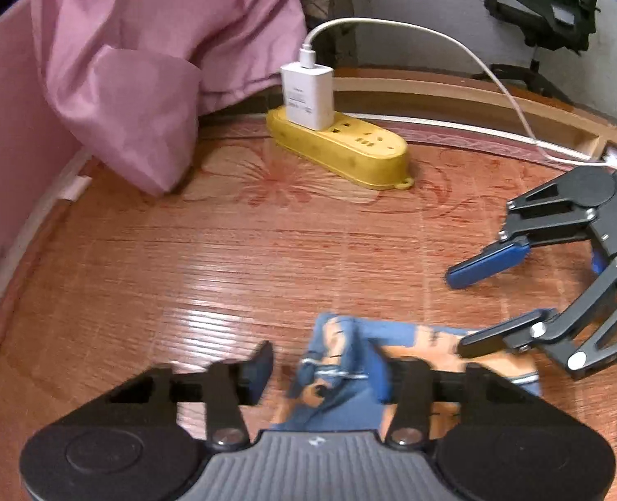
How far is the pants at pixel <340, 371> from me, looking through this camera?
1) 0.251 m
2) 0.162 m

2

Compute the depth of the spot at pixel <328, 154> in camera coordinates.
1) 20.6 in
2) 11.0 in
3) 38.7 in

2

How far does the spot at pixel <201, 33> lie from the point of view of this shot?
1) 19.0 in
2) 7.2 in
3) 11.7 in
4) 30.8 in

3

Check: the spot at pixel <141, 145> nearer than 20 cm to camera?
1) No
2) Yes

1

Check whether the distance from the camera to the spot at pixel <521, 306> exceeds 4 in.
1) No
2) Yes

2

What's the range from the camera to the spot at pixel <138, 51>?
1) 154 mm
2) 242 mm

2

